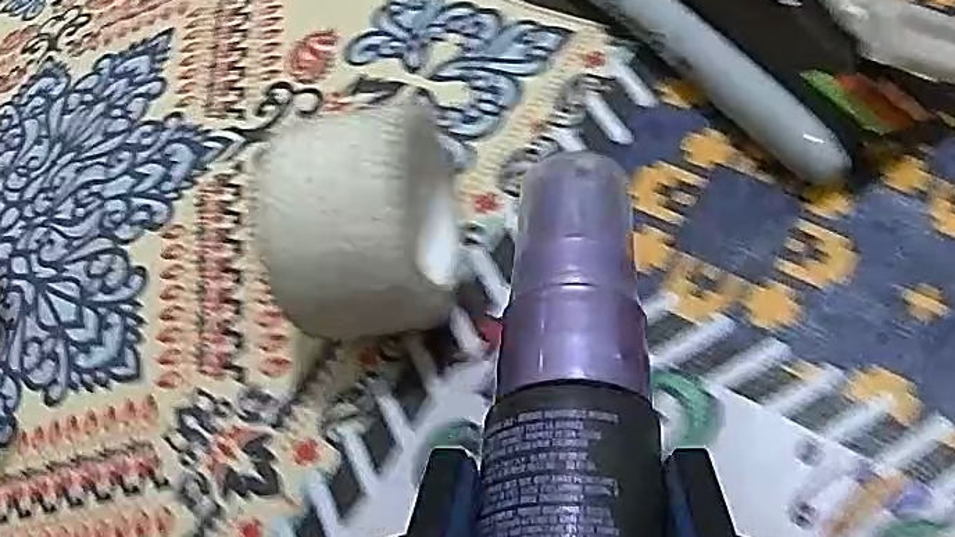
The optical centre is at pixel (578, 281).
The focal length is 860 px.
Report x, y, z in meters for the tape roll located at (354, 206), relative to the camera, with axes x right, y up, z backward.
-0.030, 0.009, -0.127
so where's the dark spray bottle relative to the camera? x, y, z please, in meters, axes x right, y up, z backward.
0.002, -0.032, -0.102
